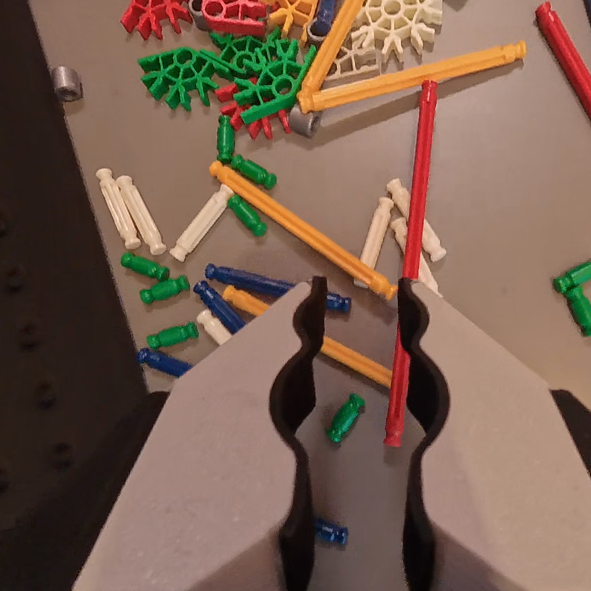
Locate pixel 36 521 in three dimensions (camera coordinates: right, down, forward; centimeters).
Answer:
(-3.3, 3.0, 7.3)

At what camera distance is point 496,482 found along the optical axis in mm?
72

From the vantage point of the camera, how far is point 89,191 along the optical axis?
0.23m

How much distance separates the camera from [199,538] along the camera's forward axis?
0.225ft

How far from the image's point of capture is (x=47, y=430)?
192 mm

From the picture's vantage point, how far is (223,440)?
8.4 cm

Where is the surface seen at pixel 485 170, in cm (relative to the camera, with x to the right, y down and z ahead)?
(7.3, -4.5, 19.8)

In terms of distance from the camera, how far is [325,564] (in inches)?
7.14

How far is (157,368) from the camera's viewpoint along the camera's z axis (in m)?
0.20

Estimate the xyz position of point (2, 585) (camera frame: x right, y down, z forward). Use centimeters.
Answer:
(-3.3, 3.4, 6.6)

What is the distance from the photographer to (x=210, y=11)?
0.22 meters

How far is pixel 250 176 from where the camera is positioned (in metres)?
0.21
